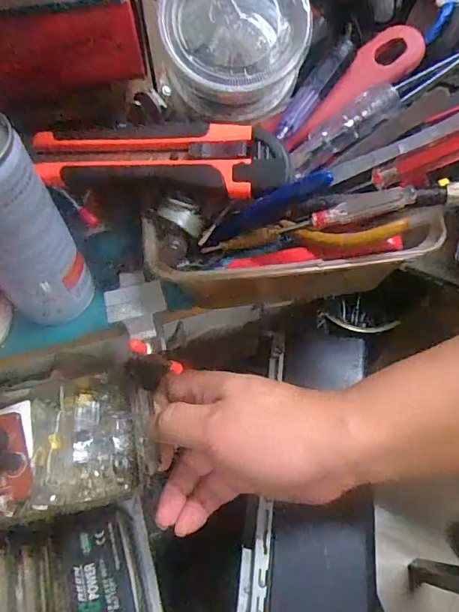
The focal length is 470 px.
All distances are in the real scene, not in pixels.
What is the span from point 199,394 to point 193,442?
0.035 meters

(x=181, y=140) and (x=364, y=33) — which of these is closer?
(x=181, y=140)

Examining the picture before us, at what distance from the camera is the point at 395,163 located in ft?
0.805

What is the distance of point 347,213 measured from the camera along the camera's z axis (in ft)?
0.808

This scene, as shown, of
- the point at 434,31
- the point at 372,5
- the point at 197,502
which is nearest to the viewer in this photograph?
the point at 197,502

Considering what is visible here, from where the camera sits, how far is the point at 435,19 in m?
0.380

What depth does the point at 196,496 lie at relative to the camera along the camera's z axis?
0.300m

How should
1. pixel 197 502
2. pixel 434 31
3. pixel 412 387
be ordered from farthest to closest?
pixel 434 31
pixel 197 502
pixel 412 387

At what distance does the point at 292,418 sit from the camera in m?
0.255

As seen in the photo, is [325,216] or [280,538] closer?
[325,216]

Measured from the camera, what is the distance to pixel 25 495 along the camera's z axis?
0.977 feet

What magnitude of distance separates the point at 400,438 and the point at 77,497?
0.204 metres

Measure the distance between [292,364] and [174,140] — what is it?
8.09 inches

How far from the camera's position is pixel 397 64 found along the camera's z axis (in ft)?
0.877

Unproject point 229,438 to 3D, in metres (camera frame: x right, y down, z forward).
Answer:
(0.000, 0.072, 0.256)

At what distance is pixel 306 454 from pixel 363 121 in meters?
0.184

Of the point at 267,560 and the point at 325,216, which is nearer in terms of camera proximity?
the point at 325,216

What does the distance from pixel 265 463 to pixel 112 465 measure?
11.7 cm

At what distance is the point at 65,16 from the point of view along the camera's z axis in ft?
0.801

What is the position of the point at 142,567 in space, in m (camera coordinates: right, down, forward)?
(-0.078, 0.233, 0.417)

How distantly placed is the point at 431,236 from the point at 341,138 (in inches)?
2.90

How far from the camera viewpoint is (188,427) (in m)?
0.270

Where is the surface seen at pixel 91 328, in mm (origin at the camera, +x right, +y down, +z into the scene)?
(-91, 15, 308)
